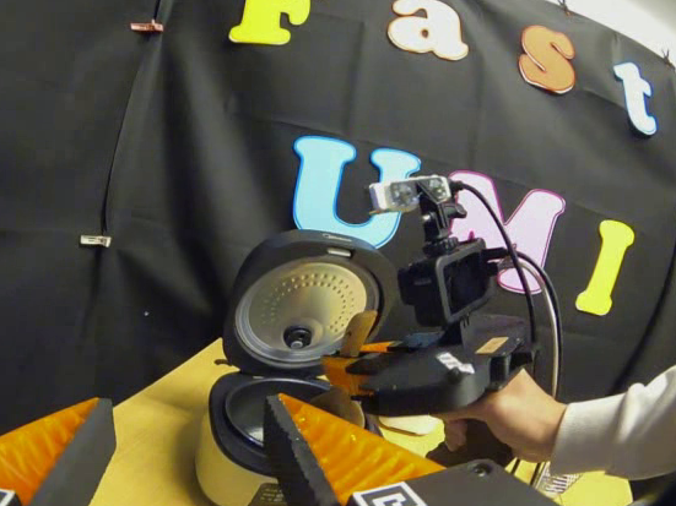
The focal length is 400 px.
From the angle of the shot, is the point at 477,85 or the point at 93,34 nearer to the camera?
the point at 93,34

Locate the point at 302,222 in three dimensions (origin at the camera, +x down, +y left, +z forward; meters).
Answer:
(-0.094, 0.096, 1.077)

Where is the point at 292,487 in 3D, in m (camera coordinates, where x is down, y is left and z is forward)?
(0.080, 0.006, 0.101)

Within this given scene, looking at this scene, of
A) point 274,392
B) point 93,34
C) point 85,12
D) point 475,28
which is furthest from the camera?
point 475,28

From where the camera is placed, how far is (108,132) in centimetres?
91.3

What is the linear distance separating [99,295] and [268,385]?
75.5 cm

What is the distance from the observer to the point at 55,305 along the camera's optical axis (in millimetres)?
847

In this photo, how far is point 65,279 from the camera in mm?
868

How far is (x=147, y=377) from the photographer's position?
3.656 ft

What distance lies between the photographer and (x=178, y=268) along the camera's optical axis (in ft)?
3.583

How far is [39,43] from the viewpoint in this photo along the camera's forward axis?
0.578 metres

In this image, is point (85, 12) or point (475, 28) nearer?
point (85, 12)

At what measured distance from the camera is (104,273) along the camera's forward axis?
3.332ft

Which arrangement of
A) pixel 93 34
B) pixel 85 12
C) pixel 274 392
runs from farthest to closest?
pixel 93 34
pixel 85 12
pixel 274 392

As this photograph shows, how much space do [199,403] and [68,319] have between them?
0.543 m

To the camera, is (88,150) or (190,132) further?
(190,132)

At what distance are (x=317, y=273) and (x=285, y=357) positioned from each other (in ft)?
0.531

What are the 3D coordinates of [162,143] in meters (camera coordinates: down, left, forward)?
(-0.370, 0.504, 1.046)

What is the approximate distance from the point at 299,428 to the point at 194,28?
4.265 ft

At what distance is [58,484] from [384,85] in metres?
1.149

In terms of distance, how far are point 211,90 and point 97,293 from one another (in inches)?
30.78

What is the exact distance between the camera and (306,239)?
1.640 ft

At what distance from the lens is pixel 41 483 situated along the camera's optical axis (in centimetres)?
6.4
